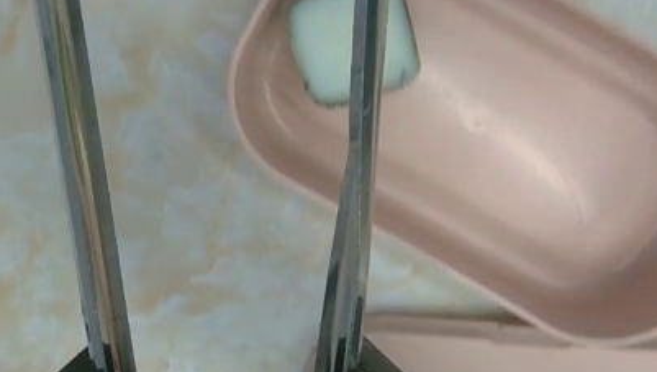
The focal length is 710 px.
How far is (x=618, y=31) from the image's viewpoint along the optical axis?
28.5cm

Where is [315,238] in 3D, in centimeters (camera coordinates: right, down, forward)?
(-0.7, 2.3, 31.4)

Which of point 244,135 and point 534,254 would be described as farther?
point 534,254

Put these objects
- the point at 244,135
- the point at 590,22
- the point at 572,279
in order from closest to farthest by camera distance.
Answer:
the point at 244,135
the point at 590,22
the point at 572,279

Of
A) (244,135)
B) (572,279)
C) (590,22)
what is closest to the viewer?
(244,135)

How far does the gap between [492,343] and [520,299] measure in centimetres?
3.4

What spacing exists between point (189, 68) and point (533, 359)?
7.53 inches

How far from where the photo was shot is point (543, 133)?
0.975 feet

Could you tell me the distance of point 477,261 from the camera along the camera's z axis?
300 millimetres

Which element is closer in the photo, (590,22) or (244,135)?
(244,135)

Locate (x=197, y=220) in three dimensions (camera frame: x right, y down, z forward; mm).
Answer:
(-60, 16, 315)

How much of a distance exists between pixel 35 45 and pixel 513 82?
0.653 feet

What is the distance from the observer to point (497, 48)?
290 millimetres

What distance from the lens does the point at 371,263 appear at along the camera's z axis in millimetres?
315

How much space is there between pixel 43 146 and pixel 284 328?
0.453ft

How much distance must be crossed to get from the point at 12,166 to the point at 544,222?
0.769ft

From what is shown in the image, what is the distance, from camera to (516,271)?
30.5cm

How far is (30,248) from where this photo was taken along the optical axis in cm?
32.1

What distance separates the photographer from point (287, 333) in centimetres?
32.6

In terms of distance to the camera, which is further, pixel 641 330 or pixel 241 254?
pixel 241 254

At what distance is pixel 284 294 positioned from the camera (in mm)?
322

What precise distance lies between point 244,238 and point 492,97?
11.9 centimetres

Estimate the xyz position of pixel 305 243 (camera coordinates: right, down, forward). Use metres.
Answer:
(-0.011, 0.026, 0.315)
